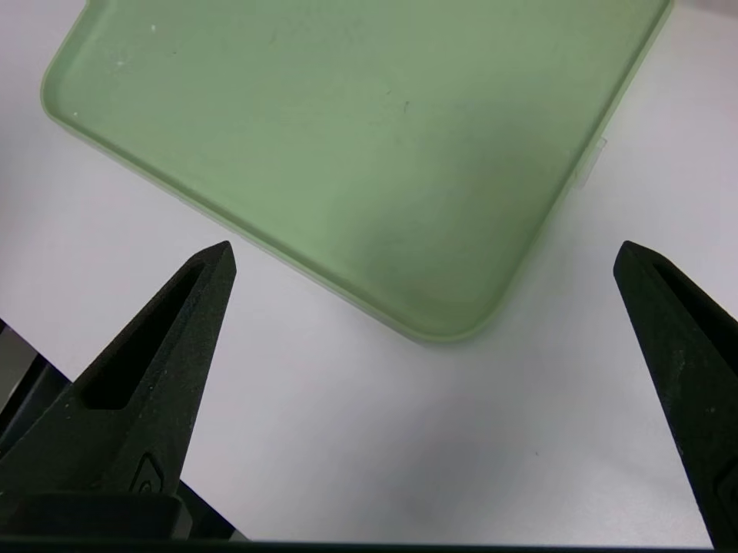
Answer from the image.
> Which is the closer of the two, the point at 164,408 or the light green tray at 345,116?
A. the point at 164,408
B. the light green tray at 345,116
A.
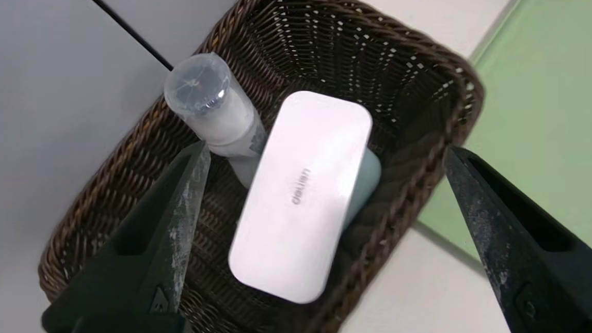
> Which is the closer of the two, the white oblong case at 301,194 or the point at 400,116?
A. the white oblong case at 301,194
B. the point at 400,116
A.
